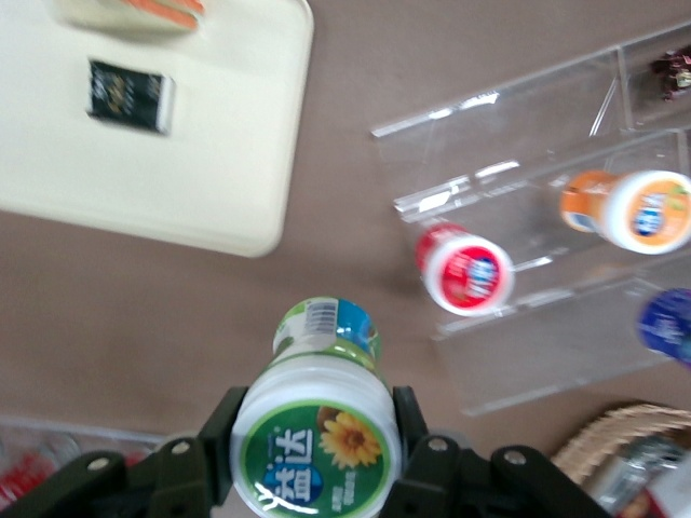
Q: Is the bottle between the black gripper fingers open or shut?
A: It is shut, with its lid on.
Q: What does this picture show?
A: A black gripper is at a green-labelled bottle above a brownish surface, with a white tray, a clear divided tray holding small containers, and part of a woven basket around it.
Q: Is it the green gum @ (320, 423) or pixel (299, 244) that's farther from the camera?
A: pixel (299, 244)
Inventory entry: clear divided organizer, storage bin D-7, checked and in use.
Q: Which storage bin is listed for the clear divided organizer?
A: Bin D-7
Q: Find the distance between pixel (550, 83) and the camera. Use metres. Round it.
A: 0.41 m
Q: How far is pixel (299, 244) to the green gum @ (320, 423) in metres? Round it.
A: 0.33 m
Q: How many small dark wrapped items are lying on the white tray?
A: Just one.
